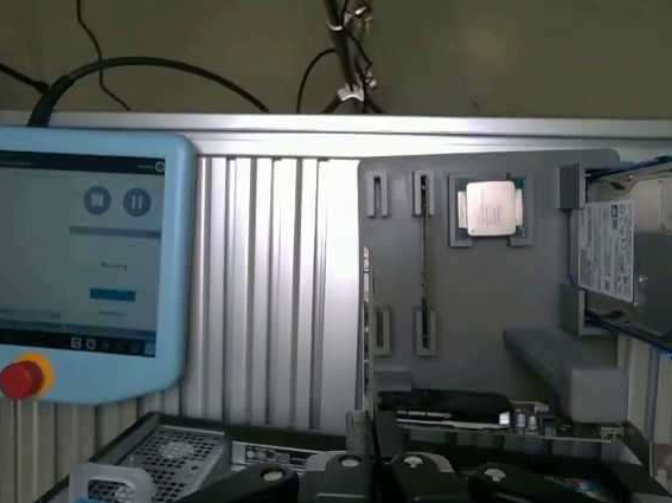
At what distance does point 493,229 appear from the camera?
14.58 inches

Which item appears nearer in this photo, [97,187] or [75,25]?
[97,187]

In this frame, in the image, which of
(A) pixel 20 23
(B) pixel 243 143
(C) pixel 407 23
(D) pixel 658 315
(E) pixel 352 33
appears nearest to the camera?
(D) pixel 658 315

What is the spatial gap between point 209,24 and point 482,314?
1.20 metres

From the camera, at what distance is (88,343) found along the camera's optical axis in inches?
15.33

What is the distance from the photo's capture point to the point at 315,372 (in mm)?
407

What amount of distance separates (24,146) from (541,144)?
43.4 centimetres

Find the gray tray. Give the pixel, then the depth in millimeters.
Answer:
(490, 305), 387 millimeters

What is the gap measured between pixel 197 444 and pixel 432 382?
0.664 ft

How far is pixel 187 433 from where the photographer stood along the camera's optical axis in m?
0.40

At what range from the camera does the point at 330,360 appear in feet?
1.33

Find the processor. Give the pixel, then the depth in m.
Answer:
(490, 210), 0.370 m

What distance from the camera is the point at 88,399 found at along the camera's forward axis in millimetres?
385

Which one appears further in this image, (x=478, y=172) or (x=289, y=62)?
(x=289, y=62)

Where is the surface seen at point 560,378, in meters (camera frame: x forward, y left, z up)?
(0.263, -0.127, -0.072)

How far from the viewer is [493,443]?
314 mm

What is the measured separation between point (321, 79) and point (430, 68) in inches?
11.39

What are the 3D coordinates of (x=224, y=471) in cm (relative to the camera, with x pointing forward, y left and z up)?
(37.7, 9.1, -18.0)

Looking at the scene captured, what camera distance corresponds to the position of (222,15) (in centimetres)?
126.2
